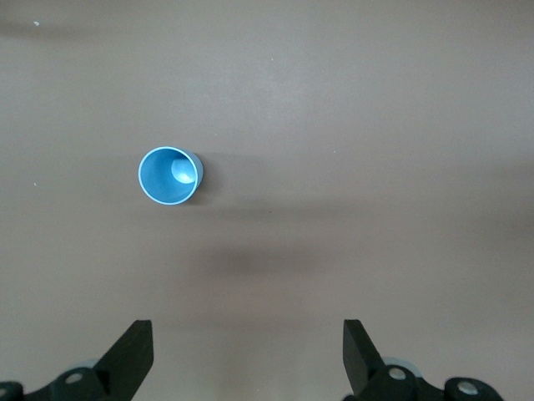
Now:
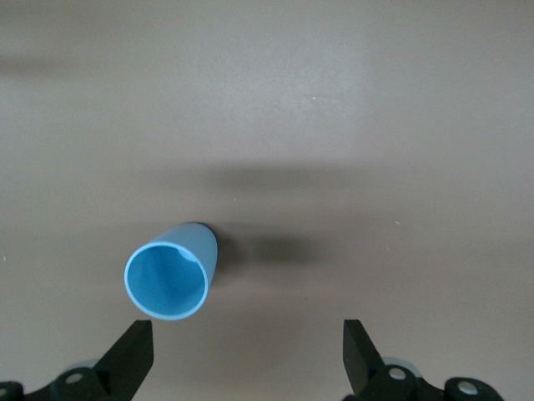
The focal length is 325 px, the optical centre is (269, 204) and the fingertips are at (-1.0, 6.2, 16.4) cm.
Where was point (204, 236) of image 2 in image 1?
[193, 156]
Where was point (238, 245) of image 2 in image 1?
[219, 170]
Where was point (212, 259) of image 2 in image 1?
[200, 172]
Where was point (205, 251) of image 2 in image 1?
[194, 161]
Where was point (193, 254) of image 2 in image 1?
[190, 158]
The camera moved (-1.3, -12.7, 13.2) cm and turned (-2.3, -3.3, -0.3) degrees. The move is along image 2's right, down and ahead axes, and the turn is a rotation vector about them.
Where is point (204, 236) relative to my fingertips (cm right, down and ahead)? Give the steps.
Same point in image 1: (193, 156)
Lens distortion: small
With the camera's turn undone = (193, 156) rotated by (2.3, 3.3, 0.3) degrees = (212, 143)
Parallax in y = 143 − 236 = -93 px
Pixels from centre = 143 − 204 = -61 px
Depth = (focal length × move down − pixels from centre × move ahead) / parallax = (325 × (-12.7) − (-61) × 13.2) / (-93) = (-4127.5 − (-805.2)) / (-93) = -3322.3 / (-93) = 35.7 cm
Right of the camera = (x − centre x) × depth / focal length = (204 − 269) × 35.7 / 325 = -7.1 cm
Down from the camera = (y − centre y) × depth / focal length = (236 − 204) × 35.7 / 325 = 3.5 cm
Offset = (right, down, depth) − fingertips = (-7.1, 3.5, 35.7) − (-1.0, 6.2, 16.4) = (-6.1, -2.7, 19.3) cm
Between the fingers? no
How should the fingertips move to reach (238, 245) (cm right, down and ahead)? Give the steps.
Same point in image 1: (219, 170)
Lens distortion: small
With the camera's turn undone = (219, 170) rotated by (2.3, 3.3, 0.3) degrees = (238, 157)
Parallax in y = 157 − 245 = -88 px
Pixels from centre = 157 − 204 = -47 px
Depth = (focal length × move down − pixels from centre × move ahead) / parallax = (325 × (-12.7) − (-47) × 13.2) / (-88) = (-4127.5 − (-620.4)) / (-88) = -3507.1 / (-88) = 39.9 cm
Right of the camera = (x − centre x) × depth / focal length = (238 − 269) × 39.9 / 325 = -3.8 cm
Down from the camera = (y − centre y) × depth / focal length = (245 − 204) × 39.9 / 325 = 5.0 cm
Offset = (right, down, depth) − fingertips = (-3.8, 5.0, 39.9) − (-1.0, 6.2, 16.4) = (-2.8, -1.2, 23.5) cm
Between the fingers? no
